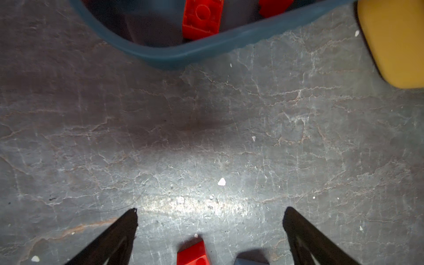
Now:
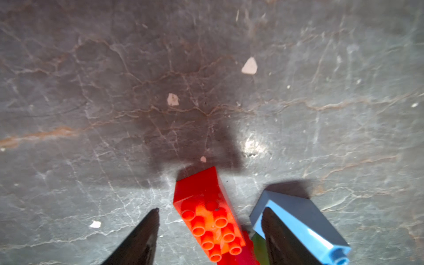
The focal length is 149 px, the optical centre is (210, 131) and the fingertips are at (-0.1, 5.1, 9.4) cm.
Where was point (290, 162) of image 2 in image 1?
[250, 236]
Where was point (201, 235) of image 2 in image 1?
out of view
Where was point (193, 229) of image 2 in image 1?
out of view
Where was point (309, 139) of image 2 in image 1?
[260, 220]
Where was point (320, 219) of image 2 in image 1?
out of view
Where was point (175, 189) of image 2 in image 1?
[176, 259]
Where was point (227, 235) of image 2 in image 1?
out of view
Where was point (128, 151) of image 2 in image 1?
[150, 232]
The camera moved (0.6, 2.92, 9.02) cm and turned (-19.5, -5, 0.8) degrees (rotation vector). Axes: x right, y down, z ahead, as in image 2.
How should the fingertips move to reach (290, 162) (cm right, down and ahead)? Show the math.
Match in image 1: (250, 236)
Lens distortion: small
Corrected for the turn = (250, 236) rotated by (19.5, 5, -0.8) degrees = (258, 174)
Parallax in x = 258 − 290 = -32 px
Pixels from centre = 258 − 210 = 48 px
Depth = (focal length × move right − pixels from centre × move ahead) / parallax = (149 × 0.6 − 48 × 9.02) / (-32) = (89.4 − 432.96) / (-32) = -343.56 / (-32) = 10.7 cm
Right of the camera = (x − centre x) × depth / focal length = (290 − 210) × 10.7 / 149 = 5.7 cm
Down from the camera = (y − centre y) × depth / focal length = (162 − 131) × 10.7 / 149 = 2.2 cm
From the fingertips = (right, down, depth) − fingertips = (5.7, 2.2, 10.7) − (-0.1, 5.1, 9.4) = (5.8, -2.9, 1.3) cm
Between the fingers? no
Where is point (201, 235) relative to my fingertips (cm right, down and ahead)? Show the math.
Match in image 1: out of view, so can't triangulate
Estimated depth ≈ 10.0 cm
Right of the camera ≈ -0.6 cm
Down from the camera ≈ 6.5 cm
From the fingertips = (right, down, depth) − fingertips = (-0.6, 6.5, 10.0) − (-0.1, 5.1, 9.4) = (-0.5, 1.4, 0.6) cm
Between the fingers? maybe
